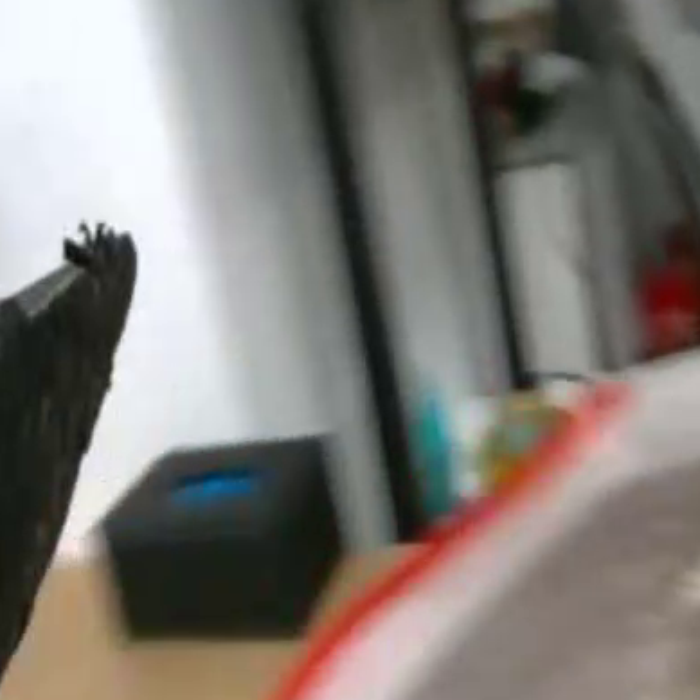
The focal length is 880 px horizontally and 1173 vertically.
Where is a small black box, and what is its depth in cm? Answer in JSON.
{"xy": [222, 542], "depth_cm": 75.8}
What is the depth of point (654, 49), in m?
2.806
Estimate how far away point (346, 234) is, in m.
0.927
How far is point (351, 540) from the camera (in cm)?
88.0
